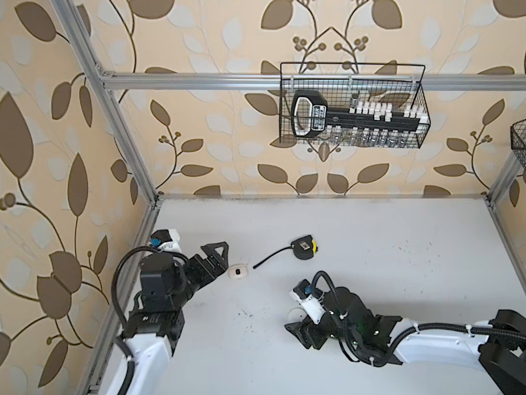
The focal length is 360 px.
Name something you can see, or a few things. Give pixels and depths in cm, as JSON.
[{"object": "black yellow tape measure", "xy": [304, 248], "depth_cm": 105.0}]
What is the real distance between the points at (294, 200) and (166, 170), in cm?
43.6
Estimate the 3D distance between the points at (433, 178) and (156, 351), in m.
1.00
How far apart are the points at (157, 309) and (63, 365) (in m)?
0.40
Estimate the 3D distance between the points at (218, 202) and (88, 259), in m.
0.43
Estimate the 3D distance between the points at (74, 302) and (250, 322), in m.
0.42
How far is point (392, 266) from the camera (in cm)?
105.4
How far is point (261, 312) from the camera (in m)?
0.96
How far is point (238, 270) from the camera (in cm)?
101.4
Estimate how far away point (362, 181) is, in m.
1.21
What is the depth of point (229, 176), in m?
1.19
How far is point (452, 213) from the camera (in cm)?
119.4
